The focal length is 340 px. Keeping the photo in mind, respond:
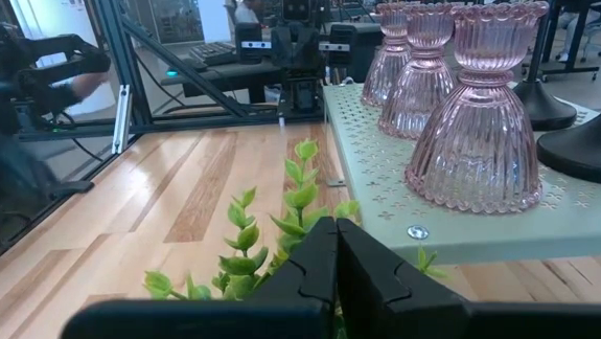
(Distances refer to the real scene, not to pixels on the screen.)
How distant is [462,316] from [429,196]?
15.3cm

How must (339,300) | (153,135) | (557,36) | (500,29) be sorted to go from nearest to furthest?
(339,300) < (500,29) < (153,135) < (557,36)

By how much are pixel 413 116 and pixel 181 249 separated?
0.282 m

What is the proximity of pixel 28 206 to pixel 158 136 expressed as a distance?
0.992ft

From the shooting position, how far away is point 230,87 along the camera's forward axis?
1061 millimetres

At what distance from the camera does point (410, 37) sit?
238 mm

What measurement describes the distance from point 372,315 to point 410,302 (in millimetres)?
11

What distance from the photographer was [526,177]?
6.48 inches

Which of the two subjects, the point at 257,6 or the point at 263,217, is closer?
the point at 263,217

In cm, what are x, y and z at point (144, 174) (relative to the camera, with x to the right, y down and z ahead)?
(-25.8, 0.8, 56.8)

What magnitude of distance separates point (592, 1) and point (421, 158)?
5688 millimetres

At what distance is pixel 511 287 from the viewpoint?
0.978 feet

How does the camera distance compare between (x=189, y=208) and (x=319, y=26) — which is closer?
(x=189, y=208)

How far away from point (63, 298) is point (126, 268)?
0.193ft

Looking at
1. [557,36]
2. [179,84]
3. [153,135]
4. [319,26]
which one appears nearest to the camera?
[319,26]

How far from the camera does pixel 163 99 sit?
2.762 ft

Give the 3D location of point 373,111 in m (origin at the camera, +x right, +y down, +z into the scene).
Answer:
(0.069, -0.055, 0.325)

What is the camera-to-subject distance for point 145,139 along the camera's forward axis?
722mm

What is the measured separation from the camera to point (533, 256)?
0.504ft

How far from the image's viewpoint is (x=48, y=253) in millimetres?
389

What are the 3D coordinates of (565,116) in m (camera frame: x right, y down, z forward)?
(0.203, -0.040, 0.257)

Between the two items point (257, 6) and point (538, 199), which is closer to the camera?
point (538, 199)

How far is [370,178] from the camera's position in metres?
0.206
